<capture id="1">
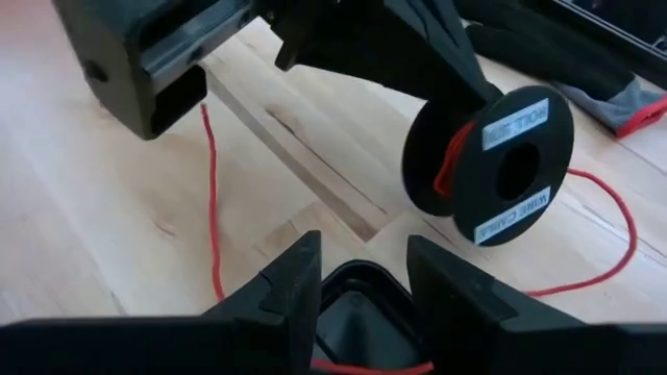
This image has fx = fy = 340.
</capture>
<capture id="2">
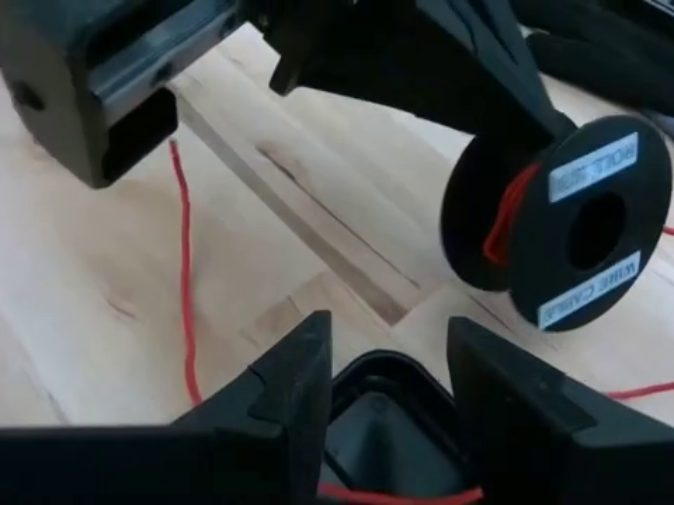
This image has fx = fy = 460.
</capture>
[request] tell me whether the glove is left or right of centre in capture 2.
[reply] Right.
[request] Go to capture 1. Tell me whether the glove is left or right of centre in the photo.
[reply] Right.
